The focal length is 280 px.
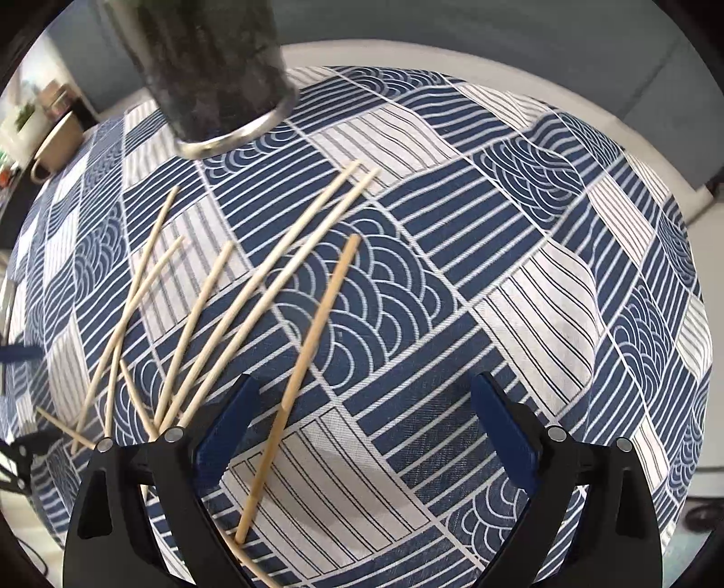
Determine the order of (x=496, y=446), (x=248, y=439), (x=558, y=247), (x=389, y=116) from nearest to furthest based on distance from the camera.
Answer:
(x=496, y=446) → (x=248, y=439) → (x=558, y=247) → (x=389, y=116)

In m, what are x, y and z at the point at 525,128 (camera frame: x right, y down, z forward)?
(0.136, -0.144, 0.169)

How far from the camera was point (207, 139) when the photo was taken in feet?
0.511

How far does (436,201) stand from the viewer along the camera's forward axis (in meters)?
0.144

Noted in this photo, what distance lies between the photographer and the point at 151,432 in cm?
10.4

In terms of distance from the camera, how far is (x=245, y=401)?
98 mm

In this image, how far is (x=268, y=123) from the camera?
0.547 ft

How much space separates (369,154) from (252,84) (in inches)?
3.86

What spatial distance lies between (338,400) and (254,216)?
108mm

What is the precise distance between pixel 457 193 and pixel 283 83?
15.6 cm

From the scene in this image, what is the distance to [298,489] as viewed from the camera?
0.101m

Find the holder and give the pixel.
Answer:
(212,68)

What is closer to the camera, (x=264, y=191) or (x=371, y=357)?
(x=371, y=357)

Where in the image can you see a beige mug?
[54,144]

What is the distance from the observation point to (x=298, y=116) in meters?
0.174

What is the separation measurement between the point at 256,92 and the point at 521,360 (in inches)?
9.04

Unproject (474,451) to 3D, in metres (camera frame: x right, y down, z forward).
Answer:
(0.051, 0.068, 0.104)

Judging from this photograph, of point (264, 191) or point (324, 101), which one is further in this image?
point (324, 101)

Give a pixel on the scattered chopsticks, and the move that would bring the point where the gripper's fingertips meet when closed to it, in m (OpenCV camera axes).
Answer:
[198, 311], offset (-0.085, -0.031, -0.003)

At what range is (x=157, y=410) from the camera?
108mm
